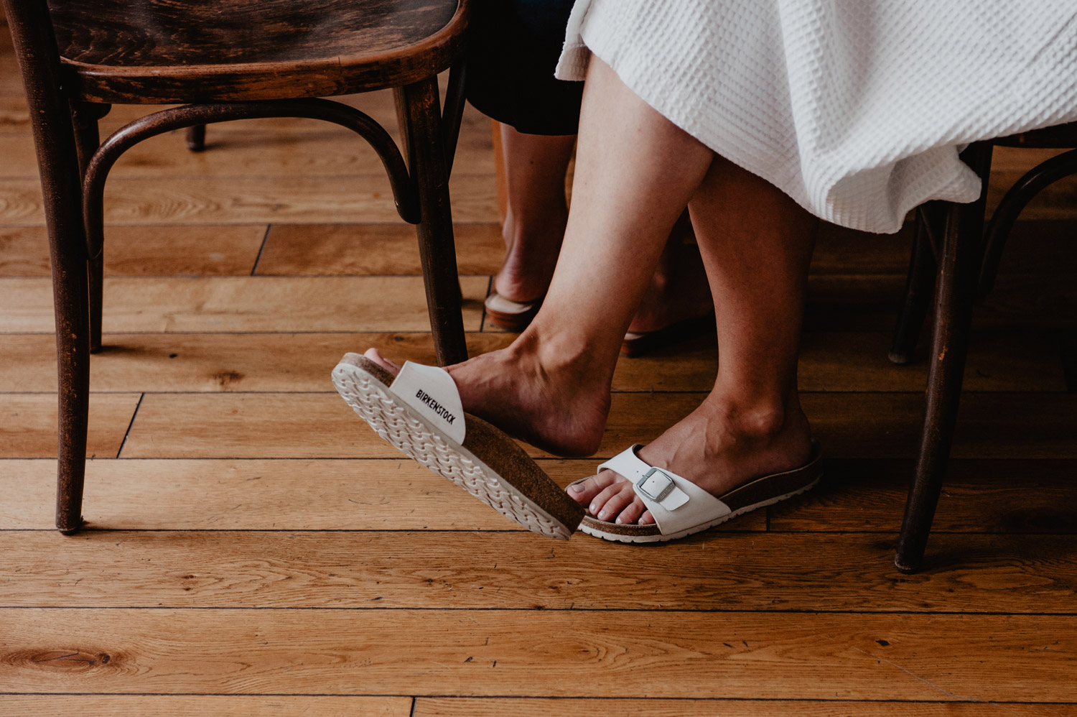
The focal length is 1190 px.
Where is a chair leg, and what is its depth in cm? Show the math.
Location: (945, 363)
Endpoints: (910, 570), (981, 144)
Apparent size = sqrt((981 - 910)**2 + (570 - 144)**2) = 432 px
Actual size ~ 36.2 cm
Depth = focal length * actual size / apparent size = 1190 * 36.2 / 432 = 99.7 cm
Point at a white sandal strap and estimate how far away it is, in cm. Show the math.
Location: (667, 493)
Endpoints: (611, 458), (711, 520)
Apparent size = sqrt((711 - 611)**2 + (520 - 458)**2) = 118 px
Actual size ~ 11.1 cm
Depth = focal length * actual size / apparent size = 1190 * 11.1 / 118 = 111.9 cm
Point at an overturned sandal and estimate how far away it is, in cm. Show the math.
Location: (456, 442)
Endpoints: (342, 361), (576, 526)
Apparent size = sqrt((576 - 342)**2 + (526 - 361)**2) = 286 px
Actual size ~ 23.3 cm
Depth = focal length * actual size / apparent size = 1190 * 23.3 / 286 = 96.9 cm
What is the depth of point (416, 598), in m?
1.089
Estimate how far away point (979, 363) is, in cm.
134.4
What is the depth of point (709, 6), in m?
0.883
